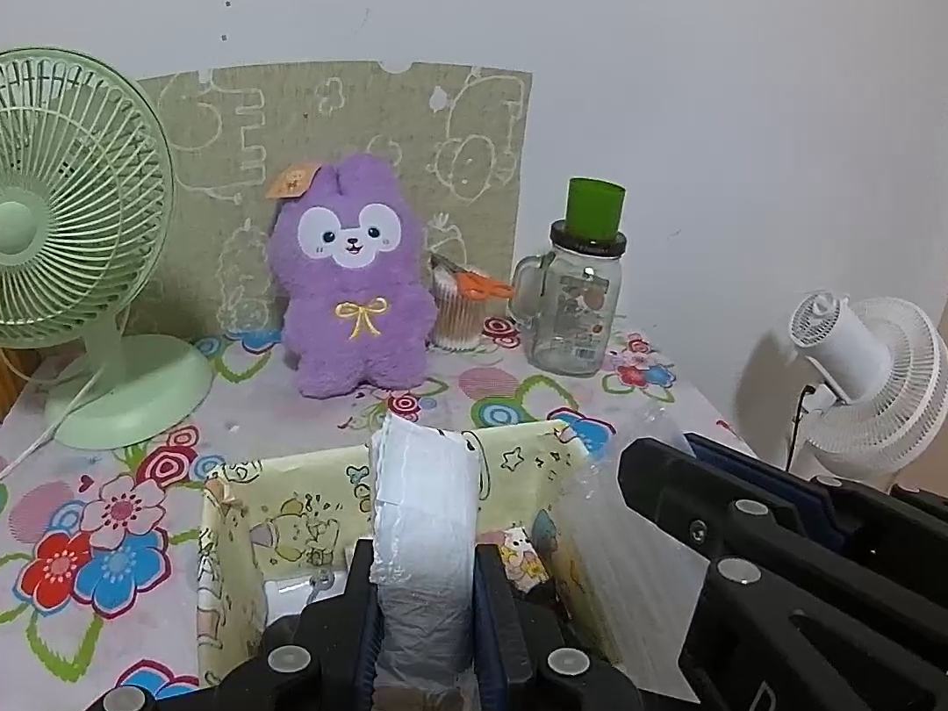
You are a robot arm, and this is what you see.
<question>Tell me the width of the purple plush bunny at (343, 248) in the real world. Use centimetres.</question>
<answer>11.9</answer>
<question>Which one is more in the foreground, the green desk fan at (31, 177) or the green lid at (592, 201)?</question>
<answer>green desk fan</answer>
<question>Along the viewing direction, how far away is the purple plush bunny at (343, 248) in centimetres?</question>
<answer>44.0</answer>
